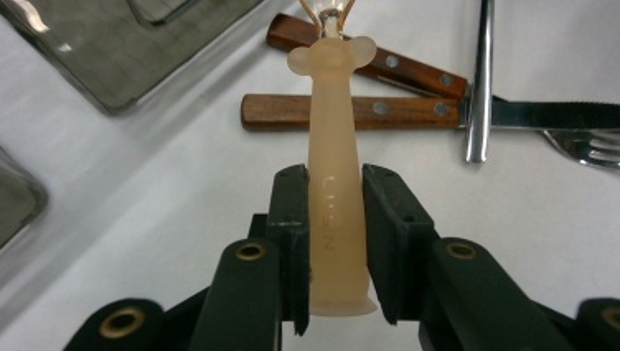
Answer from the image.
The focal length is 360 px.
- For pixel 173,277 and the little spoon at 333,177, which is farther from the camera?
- pixel 173,277
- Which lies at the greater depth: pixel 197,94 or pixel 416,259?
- pixel 197,94
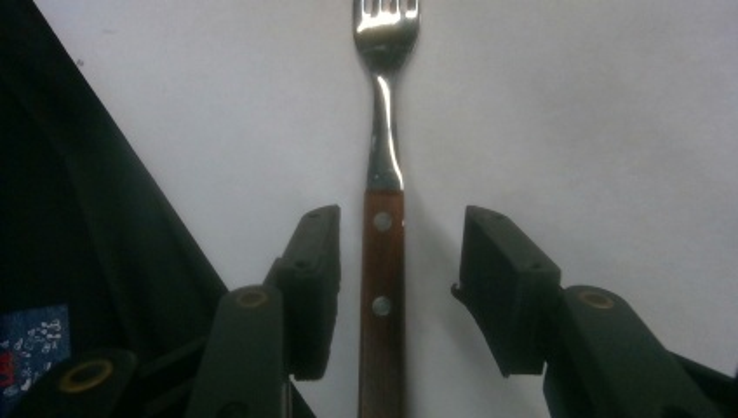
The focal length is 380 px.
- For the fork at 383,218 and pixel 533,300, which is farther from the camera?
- the fork at 383,218
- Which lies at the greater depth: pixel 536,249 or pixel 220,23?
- pixel 220,23
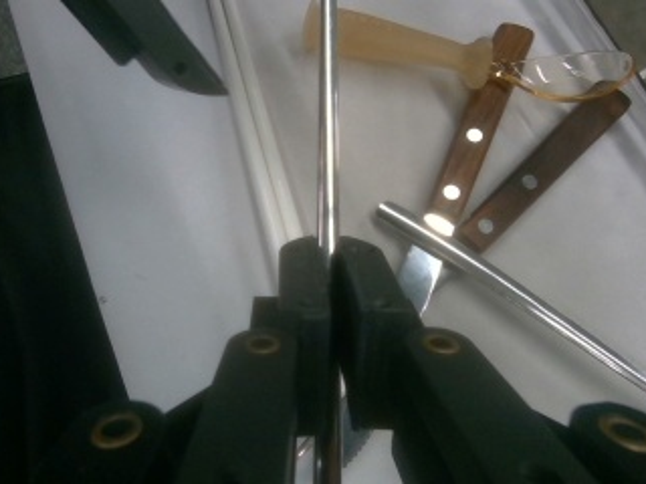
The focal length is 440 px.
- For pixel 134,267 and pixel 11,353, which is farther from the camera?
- pixel 11,353
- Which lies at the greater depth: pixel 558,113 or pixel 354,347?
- pixel 558,113
